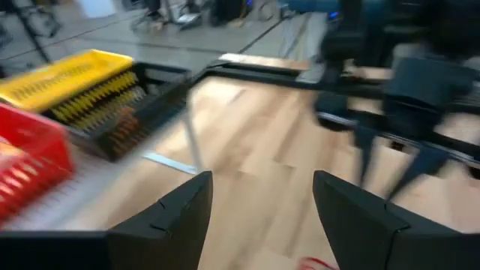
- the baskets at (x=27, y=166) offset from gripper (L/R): Left: 20.8 cm.
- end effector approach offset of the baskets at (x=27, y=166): 10.1 cm.
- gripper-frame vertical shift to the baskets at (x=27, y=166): Down: 4.5 cm.
